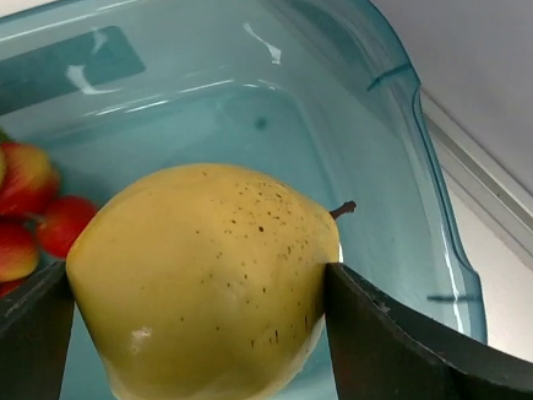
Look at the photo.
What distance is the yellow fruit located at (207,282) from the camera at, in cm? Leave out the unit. 11.4
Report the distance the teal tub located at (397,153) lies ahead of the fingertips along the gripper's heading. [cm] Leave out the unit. 7.4
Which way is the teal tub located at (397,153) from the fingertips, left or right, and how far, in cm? right: 8.6
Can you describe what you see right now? I see my dark gripper fingers around a large speckled yellow fruit with a short stem, over a see-through teal tub with some small red and yellow fruit at the left.
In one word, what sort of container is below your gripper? Tub
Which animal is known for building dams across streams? The beaver
